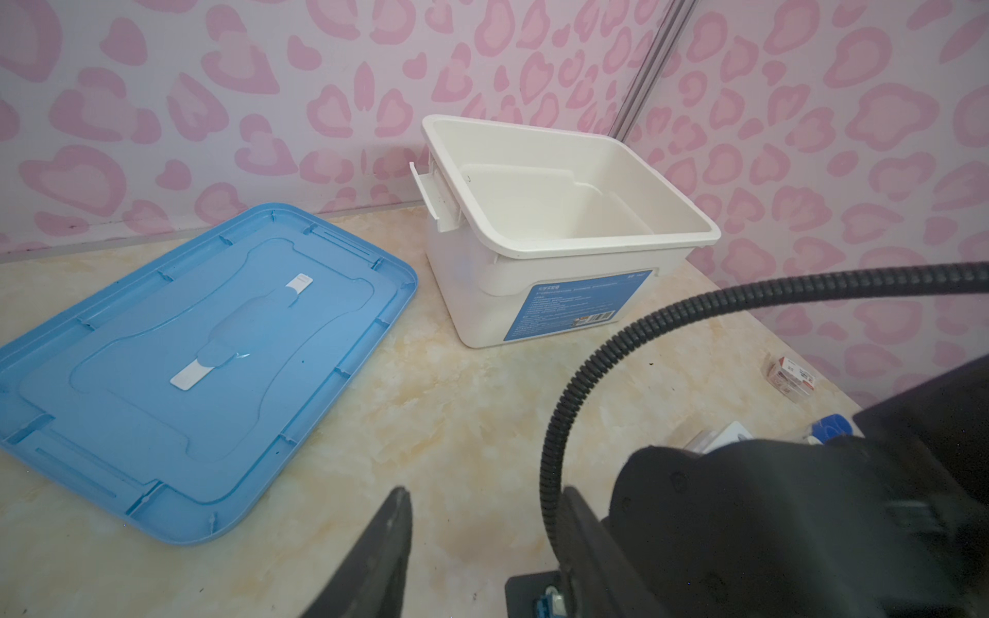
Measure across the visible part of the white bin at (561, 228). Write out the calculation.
Actual size ≈ 26.3 cm
Edge pixels: (552, 130), (588, 326)
Size in the image = sqrt((588 - 552)^2 + (326 - 130)^2) = 199 px
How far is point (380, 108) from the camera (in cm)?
49.1
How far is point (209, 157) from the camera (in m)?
0.416
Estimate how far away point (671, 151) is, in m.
0.755
